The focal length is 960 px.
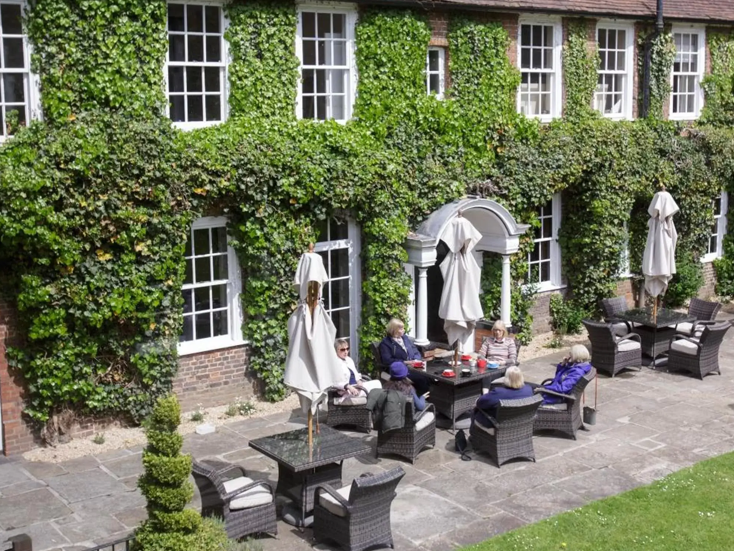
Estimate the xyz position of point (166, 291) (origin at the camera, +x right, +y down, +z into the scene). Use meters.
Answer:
(-2.85, 0.22, 13.75)

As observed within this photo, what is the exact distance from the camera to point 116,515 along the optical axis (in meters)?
11.1

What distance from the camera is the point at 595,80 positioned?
19.2 metres

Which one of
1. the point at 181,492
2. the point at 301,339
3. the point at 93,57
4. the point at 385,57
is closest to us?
the point at 181,492

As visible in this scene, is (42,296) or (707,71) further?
(707,71)

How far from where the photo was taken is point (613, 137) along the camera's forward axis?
19050 millimetres

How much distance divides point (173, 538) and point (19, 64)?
7.32 metres

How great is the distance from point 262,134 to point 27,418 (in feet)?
17.1

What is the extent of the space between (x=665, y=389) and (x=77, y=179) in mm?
9749

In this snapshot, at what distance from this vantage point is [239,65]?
1447 centimetres

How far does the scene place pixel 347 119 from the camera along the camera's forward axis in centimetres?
1594

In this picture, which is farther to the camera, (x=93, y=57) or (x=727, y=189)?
(x=727, y=189)

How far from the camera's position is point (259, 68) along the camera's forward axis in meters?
14.7

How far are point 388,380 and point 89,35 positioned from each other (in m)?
6.24

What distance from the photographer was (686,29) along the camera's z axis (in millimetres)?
20929

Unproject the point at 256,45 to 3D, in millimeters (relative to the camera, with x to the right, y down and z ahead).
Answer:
(-1690, -3516, 14631)

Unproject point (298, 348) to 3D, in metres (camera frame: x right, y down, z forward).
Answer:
(-0.77, 0.82, 10.89)

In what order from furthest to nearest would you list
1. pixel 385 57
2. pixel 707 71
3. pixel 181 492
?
pixel 707 71, pixel 385 57, pixel 181 492

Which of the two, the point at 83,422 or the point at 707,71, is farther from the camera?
the point at 707,71

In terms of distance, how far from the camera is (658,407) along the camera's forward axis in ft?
48.5

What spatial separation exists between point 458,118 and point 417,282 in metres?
3.00

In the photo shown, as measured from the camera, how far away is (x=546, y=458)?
498 inches

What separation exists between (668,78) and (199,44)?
11.0 meters
